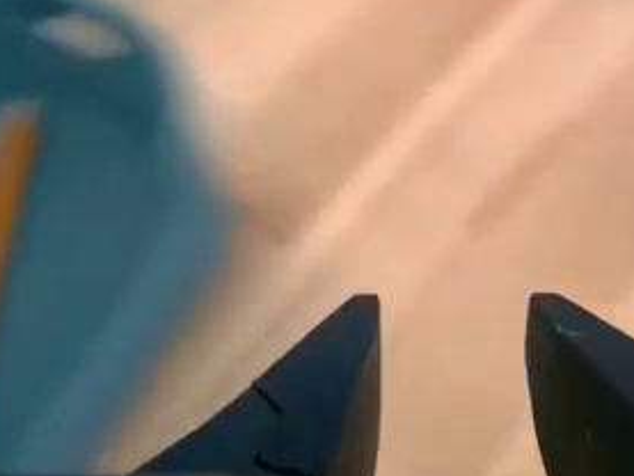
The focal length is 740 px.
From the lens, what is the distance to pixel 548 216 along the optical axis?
233 millimetres

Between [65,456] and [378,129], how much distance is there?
142 millimetres

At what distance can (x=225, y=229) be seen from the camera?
0.839 ft

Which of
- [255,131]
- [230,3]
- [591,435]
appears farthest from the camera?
[230,3]

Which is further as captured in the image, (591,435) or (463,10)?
(463,10)

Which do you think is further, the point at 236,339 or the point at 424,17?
the point at 424,17

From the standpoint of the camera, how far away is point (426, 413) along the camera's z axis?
0.722 ft

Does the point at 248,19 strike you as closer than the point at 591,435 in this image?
No

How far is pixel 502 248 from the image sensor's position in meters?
0.23

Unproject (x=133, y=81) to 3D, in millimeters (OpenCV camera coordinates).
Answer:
(-53, -46, 221)

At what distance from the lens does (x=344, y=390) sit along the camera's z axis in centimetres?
7.6

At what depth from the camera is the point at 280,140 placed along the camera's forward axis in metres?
0.26

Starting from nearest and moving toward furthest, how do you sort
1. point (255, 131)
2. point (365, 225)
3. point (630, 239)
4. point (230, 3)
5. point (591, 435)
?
point (591, 435), point (630, 239), point (365, 225), point (255, 131), point (230, 3)

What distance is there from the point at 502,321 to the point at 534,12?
0.12 metres

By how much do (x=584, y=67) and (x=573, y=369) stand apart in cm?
19.5

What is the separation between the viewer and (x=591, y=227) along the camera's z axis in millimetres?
229

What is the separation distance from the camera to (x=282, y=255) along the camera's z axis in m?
0.25

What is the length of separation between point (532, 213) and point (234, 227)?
9.9 centimetres

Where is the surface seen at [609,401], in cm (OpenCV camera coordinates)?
(2.9, 1.6, 7.1)

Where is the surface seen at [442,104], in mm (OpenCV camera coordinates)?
(44, -47, 256)

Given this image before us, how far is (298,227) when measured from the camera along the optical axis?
0.822ft

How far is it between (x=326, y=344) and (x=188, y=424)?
157 millimetres

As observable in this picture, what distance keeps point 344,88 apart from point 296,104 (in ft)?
0.06
